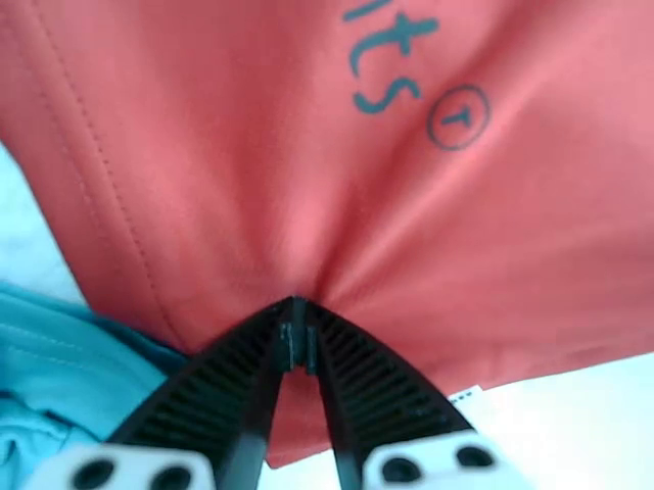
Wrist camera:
How far from the camera would you say the red shirt at (307, 154) is?
Answer:
About 11.2 cm.
Please tell me the depth of point (242, 308) as seen from the camera.
Answer:
Its depth is about 12.5 cm.
How far is the red shirt at (307, 154) to point (373, 213)?
Answer:
About 2.3 cm apart.
Guess how far point (485, 217) is from the lens.
Answer:
Point (485, 217) sits about 12.3 cm away.
is point (251, 413) more distant from the lens than point (538, 242)
Answer:
nope
